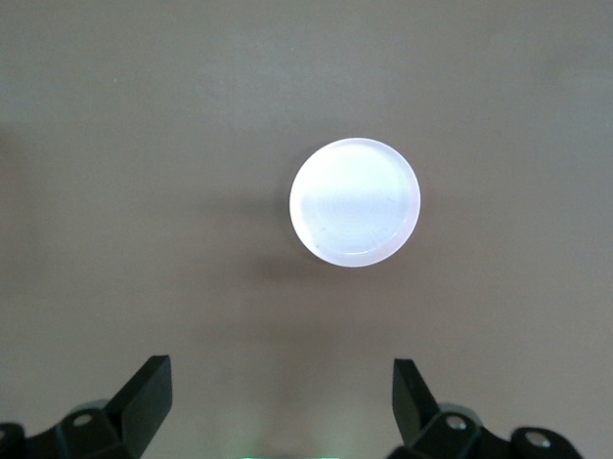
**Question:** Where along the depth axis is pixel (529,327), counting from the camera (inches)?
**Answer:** Somewhere near 23.8 inches.

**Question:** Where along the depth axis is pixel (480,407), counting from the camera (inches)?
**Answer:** Somewhere near 25.2 inches.

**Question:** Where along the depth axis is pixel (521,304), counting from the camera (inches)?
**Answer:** Somewhere near 23.4 inches.

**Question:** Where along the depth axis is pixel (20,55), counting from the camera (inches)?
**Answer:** Somewhere near 19.6 inches.

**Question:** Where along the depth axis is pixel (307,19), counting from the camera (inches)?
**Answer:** Somewhere near 19.4 inches.

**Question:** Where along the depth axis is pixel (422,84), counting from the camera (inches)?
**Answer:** Somewhere near 20.2 inches.

